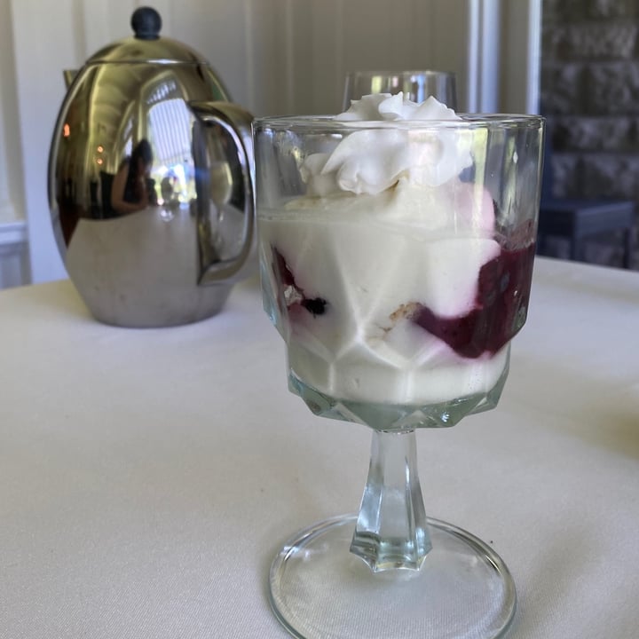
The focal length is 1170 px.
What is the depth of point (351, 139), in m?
0.472
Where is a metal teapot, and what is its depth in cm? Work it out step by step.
Location: (153, 183)
Edges: (139, 10), (163, 324)
Size in the image = sqrt((163 - 139)**2 + (324 - 10)**2) = 315 px
True size ~ 20.6 cm
Distance from the camera = focal length * true size / size in the image = 1170 * 20.6 / 315 = 76.5 cm
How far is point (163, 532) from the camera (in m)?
0.538
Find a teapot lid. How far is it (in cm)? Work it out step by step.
Location: (146, 44)
Edges: (94, 53), (208, 62)
Size in the image = sqrt((208 - 94)**2 + (62 - 53)**2) = 114 px
True size ~ 7.6 cm
Distance from the camera = focal length * true size / size in the image = 1170 * 7.6 / 114 = 78.0 cm
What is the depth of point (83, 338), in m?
0.768
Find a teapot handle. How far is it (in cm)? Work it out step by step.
Location: (247, 164)
Edges: (229, 102), (236, 278)
Size in the image = sqrt((236 - 229)**2 + (278 - 102)**2) = 176 px
True size ~ 11.3 cm
Distance from the camera = focal length * true size / size in the image = 1170 * 11.3 / 176 = 75.1 cm
